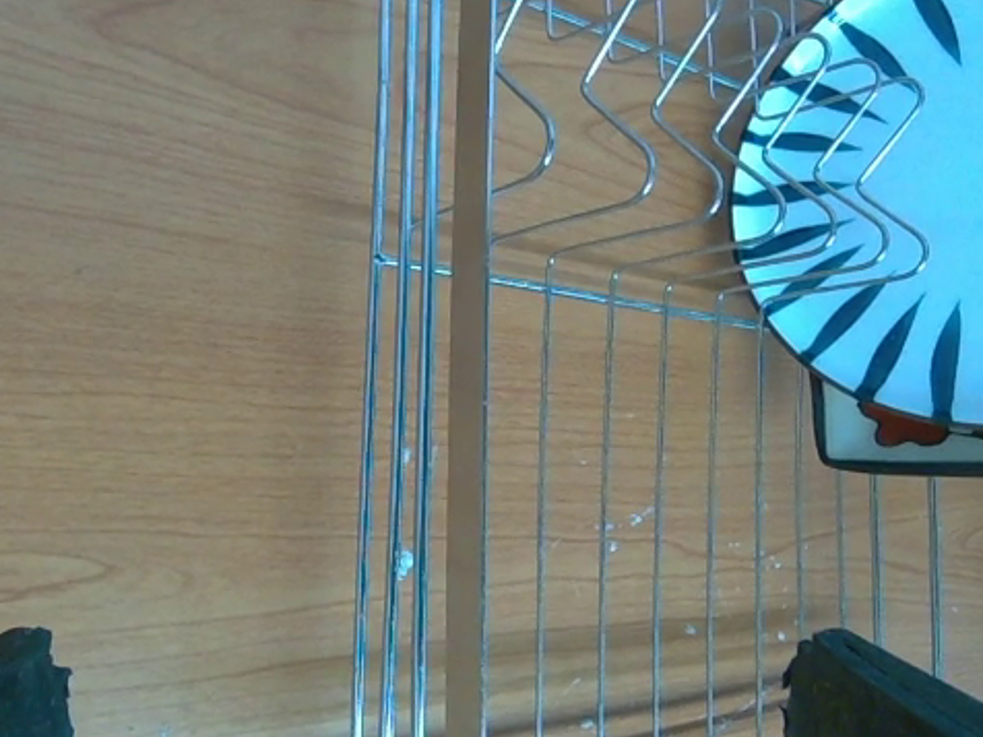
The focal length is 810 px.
To reach the striped plate at pixel [950, 201], the rack at pixel [589, 428] would have to move horizontally in the image, toward the right.
The rack at pixel [589, 428] is the target; the vertical direction the striped plate at pixel [950, 201] needs to travel in the image is down.
